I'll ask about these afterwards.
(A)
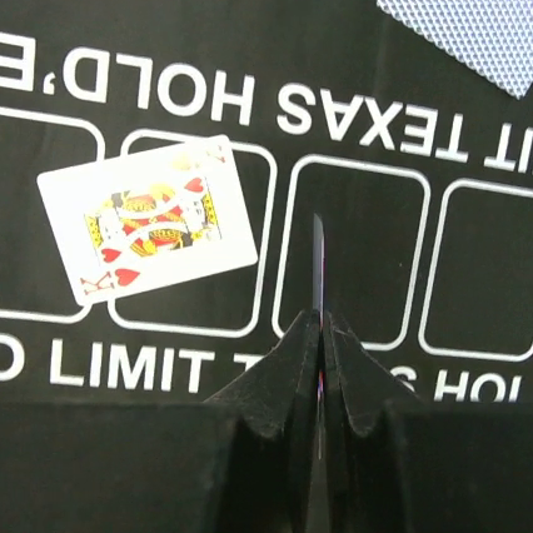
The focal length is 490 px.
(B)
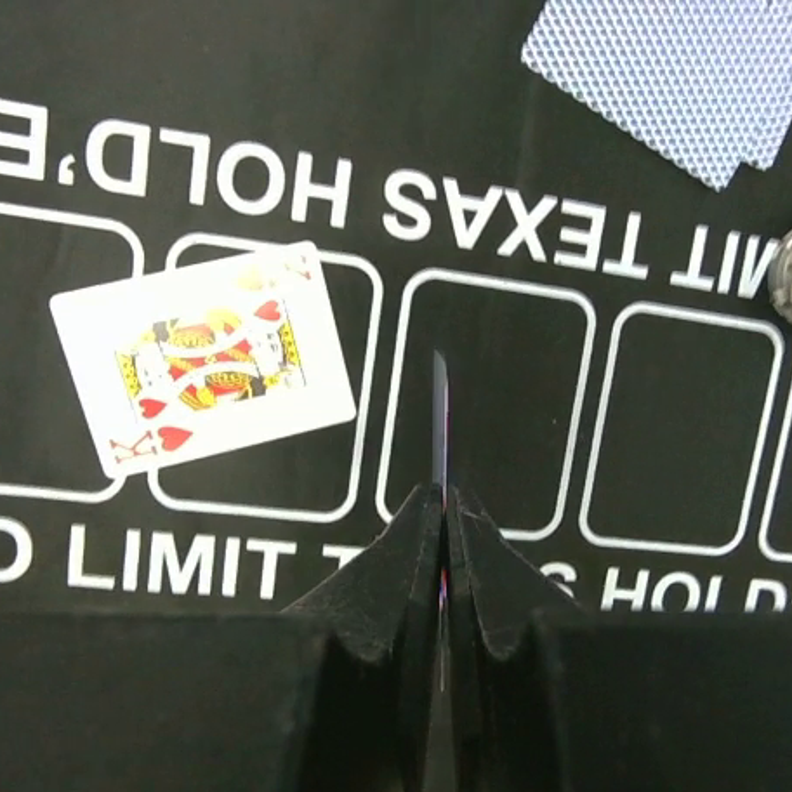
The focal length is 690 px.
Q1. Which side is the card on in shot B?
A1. Left

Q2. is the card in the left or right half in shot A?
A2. Left

